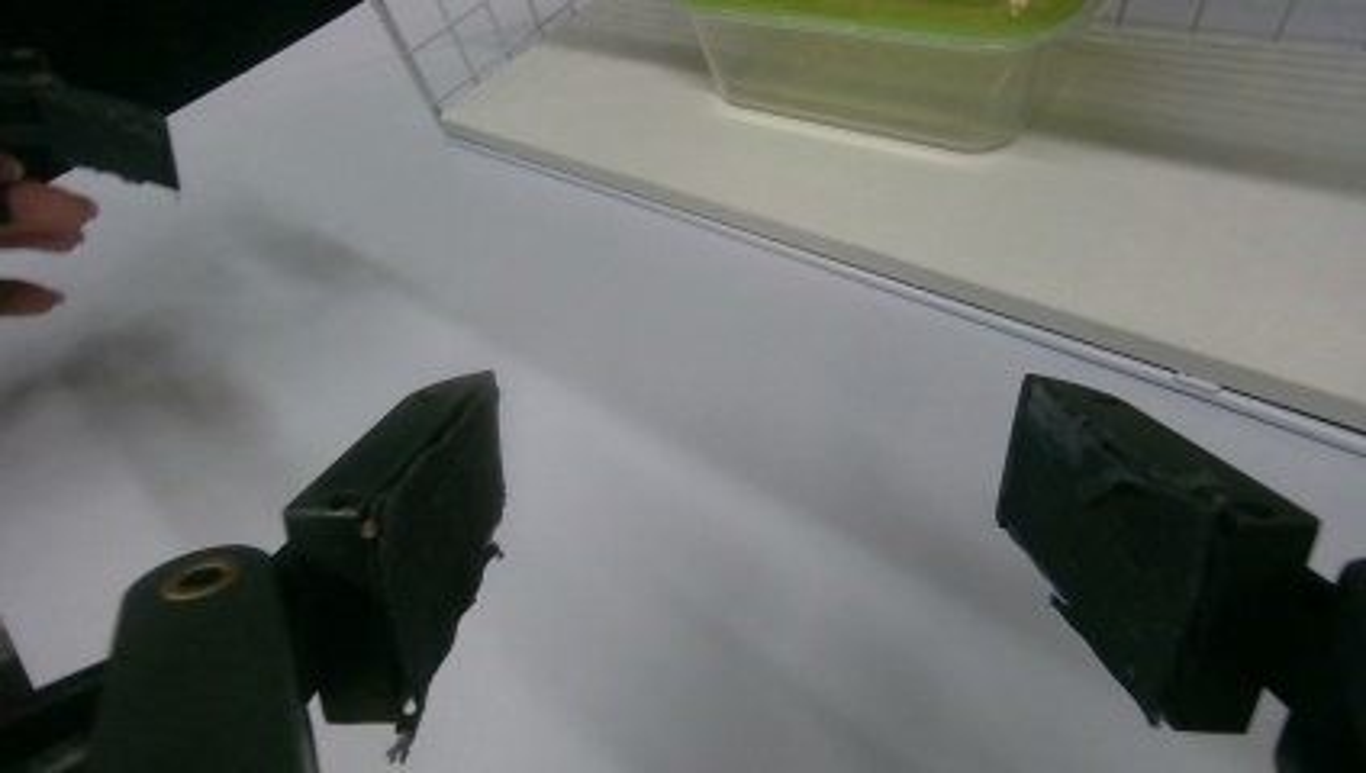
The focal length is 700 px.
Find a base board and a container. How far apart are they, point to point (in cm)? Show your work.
Base board: pixel (1003, 227), depth ≈ 22.3 cm
Container: pixel (877, 72), depth ≈ 24.1 cm
Offset in the image plane ≈ 6.7 cm
Depth offset = 24.1 − 22.3 = 1.8 cm
Distance = √(offset in the image plane² + depth offset²) = √(6.7² + 1.8²) = 6.9 cm
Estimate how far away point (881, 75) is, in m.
0.241
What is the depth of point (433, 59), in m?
0.424
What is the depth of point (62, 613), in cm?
22.0
